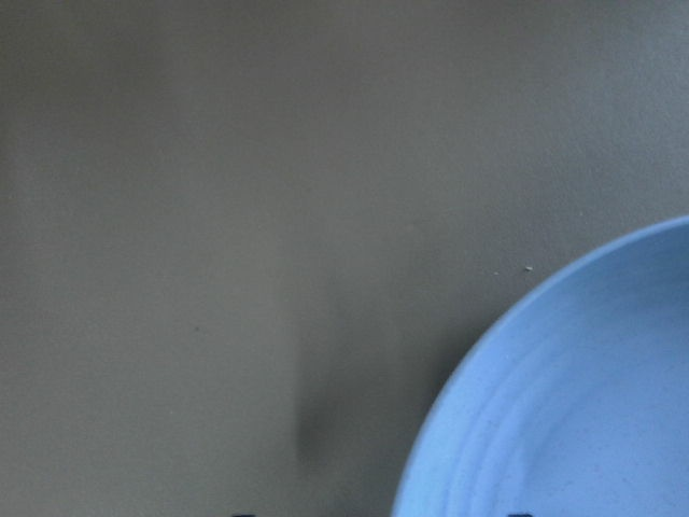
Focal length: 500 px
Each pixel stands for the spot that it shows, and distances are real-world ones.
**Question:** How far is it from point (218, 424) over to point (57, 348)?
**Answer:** 0.06 meters or so.

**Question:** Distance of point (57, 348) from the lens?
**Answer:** Depth: 0.18 meters.

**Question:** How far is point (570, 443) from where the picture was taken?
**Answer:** Roughly 0.17 meters.

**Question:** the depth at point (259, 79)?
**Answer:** About 0.18 meters from the camera.

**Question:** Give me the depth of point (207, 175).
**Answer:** Around 0.18 meters.

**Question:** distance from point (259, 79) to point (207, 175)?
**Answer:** 0.04 meters

